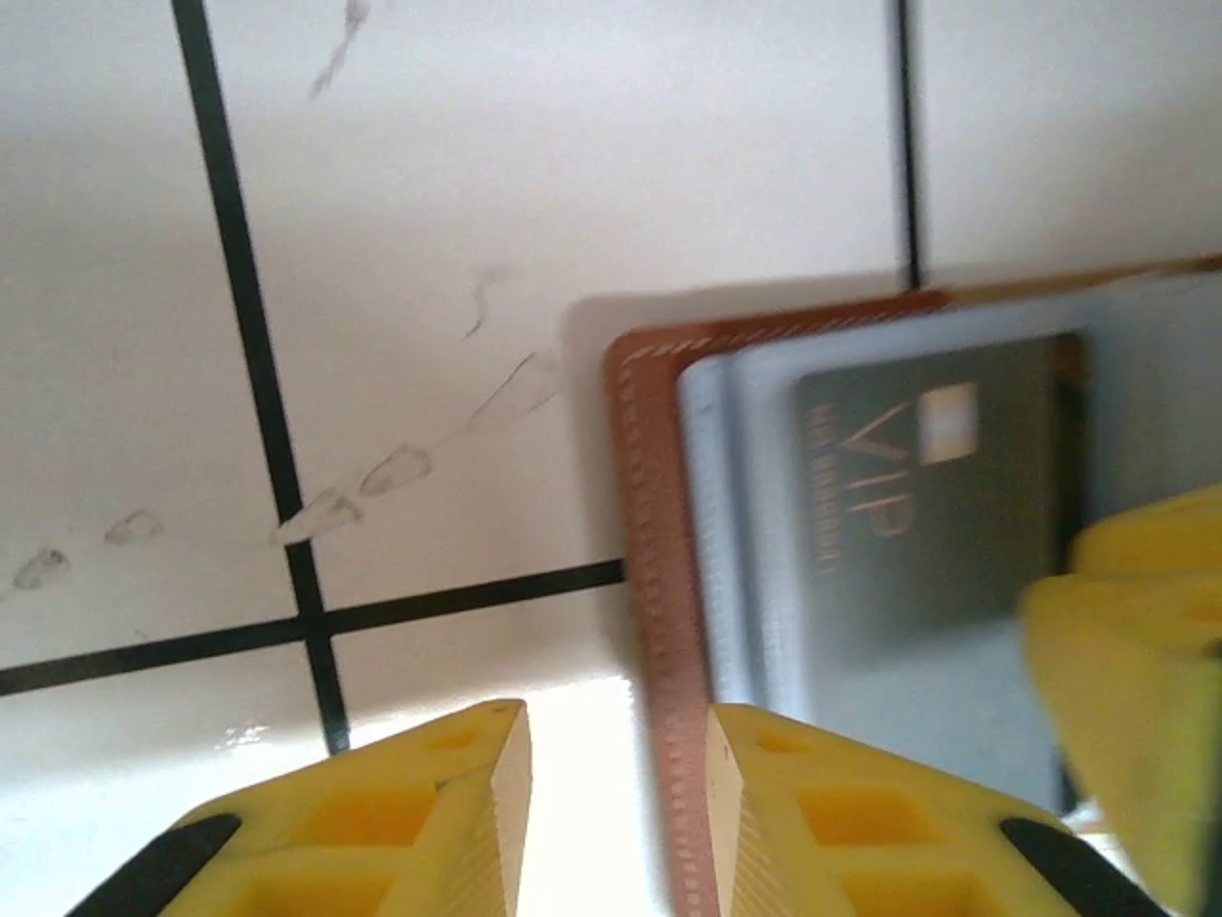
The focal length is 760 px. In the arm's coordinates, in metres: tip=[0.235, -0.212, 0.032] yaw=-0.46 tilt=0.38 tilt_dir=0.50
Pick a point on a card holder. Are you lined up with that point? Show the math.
Card holder: at (650, 497)
Going straight down, the gripper lands at: (579, 654)
Offset right in the picture ≈ 0.009 m
Offset up in the picture ≈ 0.026 m
Picture right, in the arm's axes = (cos(yaw), sin(yaw)) = (cos(-0.46), sin(-0.46)) = (0.896, -0.444)
Picture up, in the arm's axes = (-sin(yaw), cos(yaw)) = (0.444, 0.896)
Move = offset right × picture right + offset up × picture up = 0.009 × (0.896, -0.444) + 0.026 × (0.444, 0.896) = (0.020, 0.019) m
Target = tip + move = (0.235, -0.212) + (0.020, 0.019) = (0.255, -0.193) m
Length of the move = √(0.020² + 0.019²) = 0.028 m
Lined up (within 0.02 m)? 0.028 ≥ 0.02, so no
